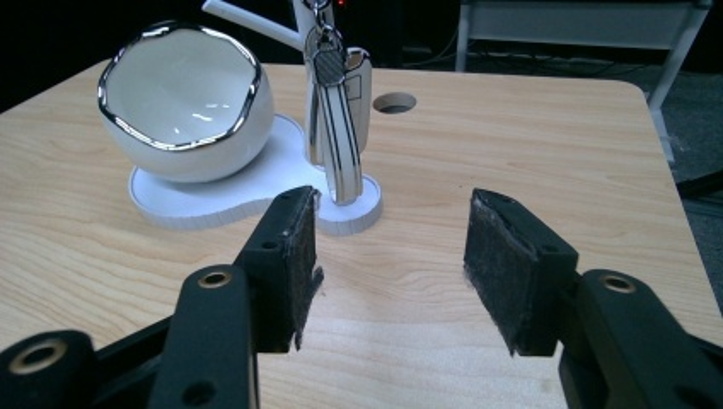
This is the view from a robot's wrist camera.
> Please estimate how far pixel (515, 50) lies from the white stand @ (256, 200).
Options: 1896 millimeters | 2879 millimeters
1896 millimeters
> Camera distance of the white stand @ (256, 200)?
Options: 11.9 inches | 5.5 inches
11.9 inches
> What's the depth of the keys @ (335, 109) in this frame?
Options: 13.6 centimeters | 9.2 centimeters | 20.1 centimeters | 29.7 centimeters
20.1 centimeters
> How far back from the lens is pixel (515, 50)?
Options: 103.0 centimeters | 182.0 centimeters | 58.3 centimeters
182.0 centimeters
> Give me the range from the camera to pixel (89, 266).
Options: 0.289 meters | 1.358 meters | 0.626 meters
0.289 meters
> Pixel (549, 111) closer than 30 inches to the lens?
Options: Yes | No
Yes
